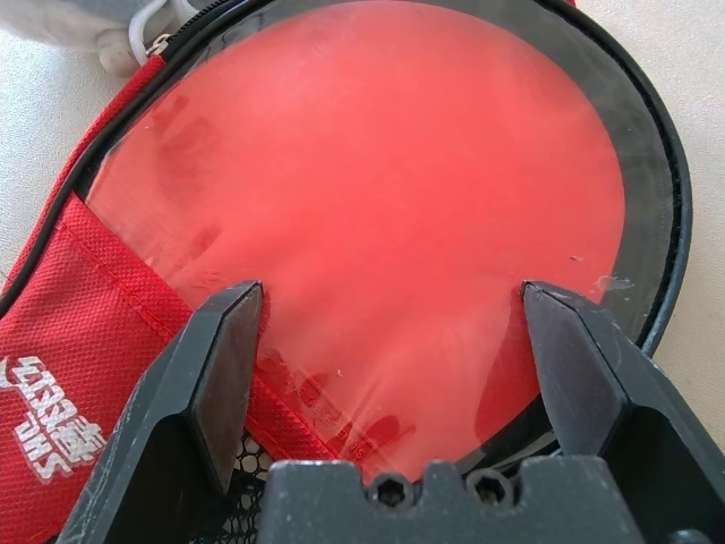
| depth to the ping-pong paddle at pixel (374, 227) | 14 cm |
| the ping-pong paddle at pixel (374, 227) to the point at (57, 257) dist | 9 cm |
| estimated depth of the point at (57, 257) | 13 cm |
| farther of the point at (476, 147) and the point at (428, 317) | the point at (476, 147) |
